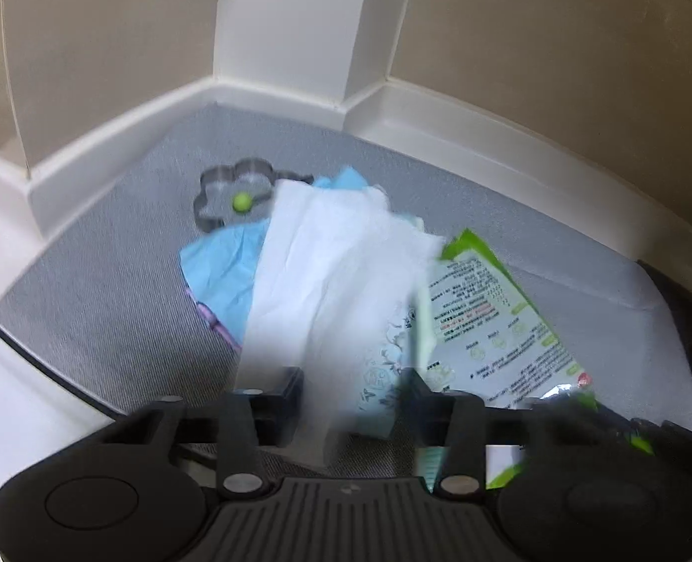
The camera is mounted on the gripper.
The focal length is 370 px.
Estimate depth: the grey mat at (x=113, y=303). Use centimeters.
Roughly 16.0 cm.
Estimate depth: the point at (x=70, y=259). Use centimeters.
Roughly 17.4 cm.
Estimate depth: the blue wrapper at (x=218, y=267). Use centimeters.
Roughly 17.6 cm.
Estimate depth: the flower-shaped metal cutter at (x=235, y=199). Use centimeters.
Roughly 22.3 cm.
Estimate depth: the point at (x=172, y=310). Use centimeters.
Roughly 16.6 cm.
